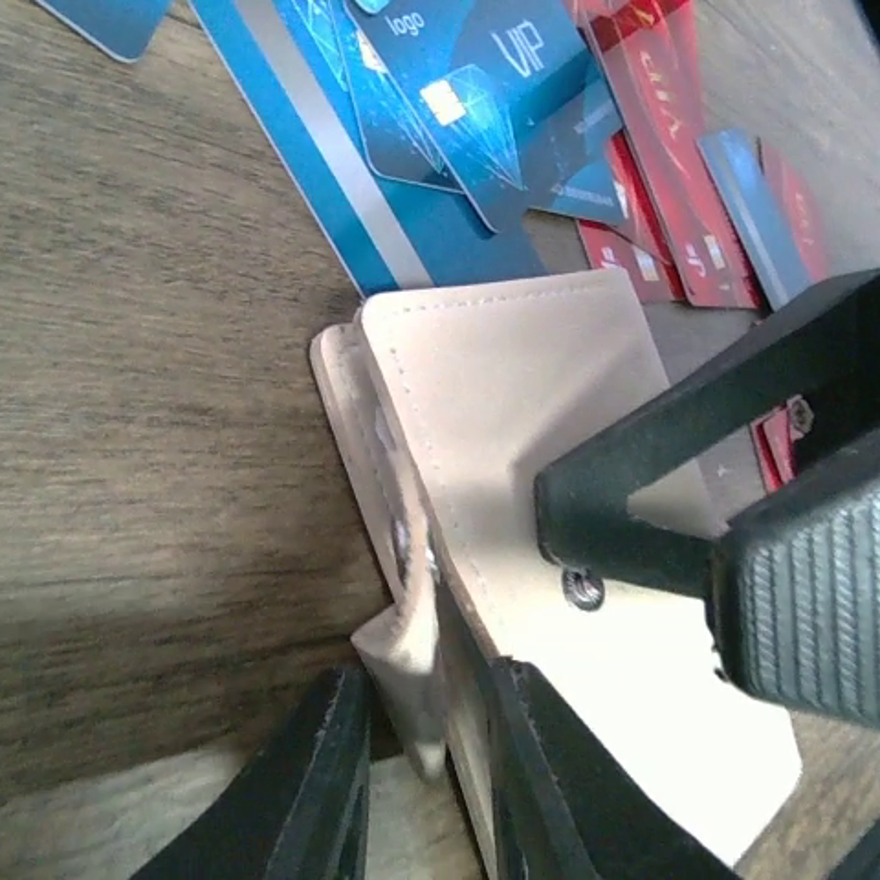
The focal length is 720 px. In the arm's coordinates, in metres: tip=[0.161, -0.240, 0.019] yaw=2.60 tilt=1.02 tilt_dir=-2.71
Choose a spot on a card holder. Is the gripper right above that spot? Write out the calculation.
Card holder: pixel (488, 380)
Going straight down, the gripper lands at: (429, 708)
Offset right in the image ≈ 0.010 m
Offset up in the image ≈ 0.049 m
Image right, in the arm's axes = (cos(yaw), sin(yaw)) = (cos(2.60), sin(2.60)) = (-0.857, 0.516)
Image up, in the arm's axes = (-sin(yaw), cos(yaw)) = (-0.516, -0.857)
Move = offset right × image right + offset up × image up = 0.010 × (-0.857, 0.516) + 0.049 × (-0.516, -0.857) = (-0.034, -0.037) m
Goal = tip + move = (0.161, -0.240) + (-0.034, -0.037) = (0.127, -0.277) m
Length of the move = √((-0.034)² + (-0.037)²) = 0.050 m
Lined up (within 0.02 m)? 0.050 ≥ 0.02, so no
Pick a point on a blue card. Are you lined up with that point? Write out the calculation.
Blue card: pixel (501, 81)
Going straight down, the gripper lands at: (429, 708)
Offset right in the image ≈ 0.031 m
Offset up in the image ≈ 0.135 m
Image right, in the arm's axes = (cos(yaw), sin(yaw)) = (cos(2.60), sin(2.60)) = (-0.857, 0.516)
Image up, in the arm's axes = (-sin(yaw), cos(yaw)) = (-0.516, -0.857)
Move = offset right × image right + offset up × image up = 0.031 × (-0.857, 0.516) + 0.135 × (-0.516, -0.857) = (-0.096, -0.100) m
Goal = tip + move = (0.161, -0.240) + (-0.096, -0.100) = (0.065, -0.340) m
Length of the move = √((-0.096)² + (-0.100)²) = 0.139 m
Lined up (within 0.02 m)? 0.139 ≥ 0.02, so no
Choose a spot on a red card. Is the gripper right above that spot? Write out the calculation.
Red card: pixel (660, 109)
Going straight down, the gripper lands at: (429, 708)
Offset right in the image ≈ 0.103 m
Offset up in the image ≈ 0.173 m
Image right, in the arm's axes = (cos(yaw), sin(yaw)) = (cos(2.60), sin(2.60)) = (-0.857, 0.516)
Image up, in the arm's axes = (-sin(yaw), cos(yaw)) = (-0.516, -0.857)
Move = offset right × image right + offset up × image up = 0.103 × (-0.857, 0.516) + 0.173 × (-0.516, -0.857) = (-0.178, -0.095) m
Goal = tip + move = (0.161, -0.240) + (-0.178, -0.095) = (-0.017, -0.335) m
Length of the move = √((-0.178)² + (-0.095)²) = 0.202 m
Lined up (within 0.02 m)? 0.202 ≥ 0.02, so no
